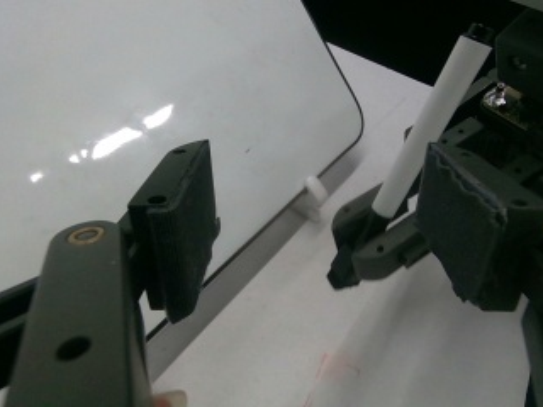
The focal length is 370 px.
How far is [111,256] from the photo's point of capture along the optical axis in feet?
0.238

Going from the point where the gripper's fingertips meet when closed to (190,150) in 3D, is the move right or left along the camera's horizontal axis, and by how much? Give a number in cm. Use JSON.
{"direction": "left", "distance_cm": 3.4}

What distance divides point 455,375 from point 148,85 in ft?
0.847

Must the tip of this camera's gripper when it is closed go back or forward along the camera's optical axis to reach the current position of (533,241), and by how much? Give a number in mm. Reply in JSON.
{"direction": "back", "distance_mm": 31}

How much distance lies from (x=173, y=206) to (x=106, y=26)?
0.181 metres

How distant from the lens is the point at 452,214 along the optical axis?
9.4 cm

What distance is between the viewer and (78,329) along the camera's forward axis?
0.188ft

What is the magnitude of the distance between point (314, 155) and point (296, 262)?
8.6 centimetres

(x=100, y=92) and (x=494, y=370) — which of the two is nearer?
(x=100, y=92)

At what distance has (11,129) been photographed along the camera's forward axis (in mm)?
176

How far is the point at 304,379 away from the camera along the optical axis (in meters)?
0.214

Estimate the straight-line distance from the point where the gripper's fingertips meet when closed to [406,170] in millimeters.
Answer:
61

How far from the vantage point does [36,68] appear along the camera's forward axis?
0.187 m

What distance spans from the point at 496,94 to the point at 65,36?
222 millimetres

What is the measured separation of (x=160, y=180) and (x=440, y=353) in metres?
0.222

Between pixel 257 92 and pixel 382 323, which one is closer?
pixel 382 323

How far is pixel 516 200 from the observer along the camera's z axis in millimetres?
77

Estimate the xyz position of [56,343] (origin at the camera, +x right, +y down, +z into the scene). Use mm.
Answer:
(-31, 20, 55)

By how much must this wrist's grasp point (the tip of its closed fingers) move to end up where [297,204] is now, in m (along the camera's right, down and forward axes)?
(0.010, 0.005, 0.192)

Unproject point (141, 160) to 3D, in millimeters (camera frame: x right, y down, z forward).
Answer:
(-72, -24, 210)

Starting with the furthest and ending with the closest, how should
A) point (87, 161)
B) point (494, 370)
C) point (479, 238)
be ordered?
point (494, 370)
point (87, 161)
point (479, 238)

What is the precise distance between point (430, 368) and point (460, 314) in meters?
0.051

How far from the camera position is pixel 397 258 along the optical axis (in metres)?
0.153

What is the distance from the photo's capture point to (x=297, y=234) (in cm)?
28.8

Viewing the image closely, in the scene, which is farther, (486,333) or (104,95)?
(486,333)

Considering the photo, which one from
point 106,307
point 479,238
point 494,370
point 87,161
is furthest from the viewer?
point 494,370

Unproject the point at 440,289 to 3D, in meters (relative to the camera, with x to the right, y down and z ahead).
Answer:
(0.126, 0.064, 0.266)
